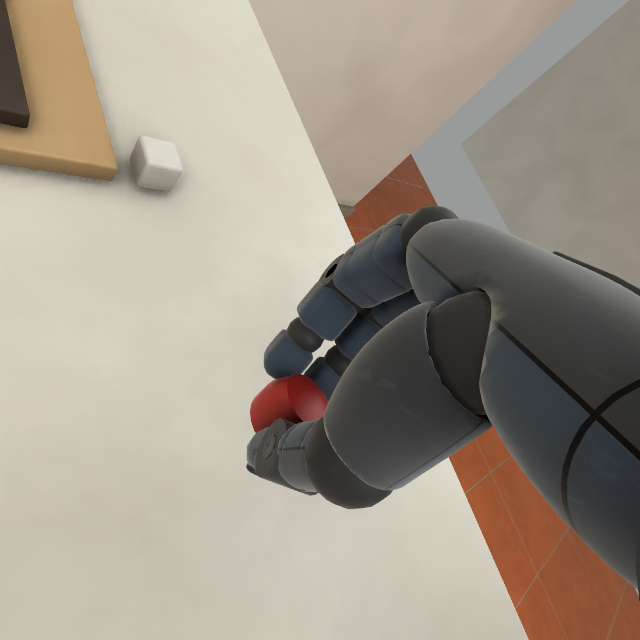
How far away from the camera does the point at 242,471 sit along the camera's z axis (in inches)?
8.76

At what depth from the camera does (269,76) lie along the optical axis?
1.422 ft

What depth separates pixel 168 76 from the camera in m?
0.330

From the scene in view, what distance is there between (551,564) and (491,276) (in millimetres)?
2127

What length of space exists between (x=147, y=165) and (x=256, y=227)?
91mm

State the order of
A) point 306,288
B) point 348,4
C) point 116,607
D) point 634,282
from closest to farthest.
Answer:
point 116,607 → point 306,288 → point 348,4 → point 634,282

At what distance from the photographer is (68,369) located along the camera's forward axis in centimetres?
19.1

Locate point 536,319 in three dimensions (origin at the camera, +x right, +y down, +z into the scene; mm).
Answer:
(31, 0, 59)

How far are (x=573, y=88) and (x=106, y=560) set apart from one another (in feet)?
12.759

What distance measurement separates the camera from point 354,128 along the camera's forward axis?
1.328m

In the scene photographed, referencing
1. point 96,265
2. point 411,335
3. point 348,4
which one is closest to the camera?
point 411,335

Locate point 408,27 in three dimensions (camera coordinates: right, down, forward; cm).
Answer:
(22.7, -75.0, 104.5)

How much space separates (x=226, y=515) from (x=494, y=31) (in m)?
1.434

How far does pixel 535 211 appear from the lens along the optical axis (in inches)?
127.77

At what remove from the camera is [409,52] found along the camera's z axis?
1.121 m

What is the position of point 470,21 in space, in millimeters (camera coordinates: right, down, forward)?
(406, -805, 1099)

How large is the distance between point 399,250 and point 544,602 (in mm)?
1989

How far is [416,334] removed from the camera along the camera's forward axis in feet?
0.243

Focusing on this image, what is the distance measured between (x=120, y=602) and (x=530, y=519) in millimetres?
1993

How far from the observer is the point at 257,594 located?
0.655 ft

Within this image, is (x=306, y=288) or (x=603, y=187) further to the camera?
(x=603, y=187)

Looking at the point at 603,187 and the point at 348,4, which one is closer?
the point at 348,4

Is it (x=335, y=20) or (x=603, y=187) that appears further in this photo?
(x=603, y=187)
